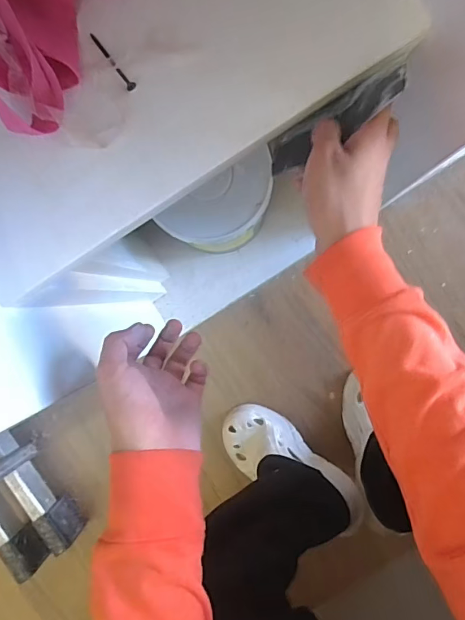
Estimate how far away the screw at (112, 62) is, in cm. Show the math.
Edges: (89, 35), (135, 89)
Actual size ≈ 4.9 cm
Size in the image = √((135 − 89)² + (89 − 35)²) = 71 px
Focal length ≈ 440 px
Depth = focal length × actual size / size in the image = 440 × 4.9 / 71 = 30.4 cm
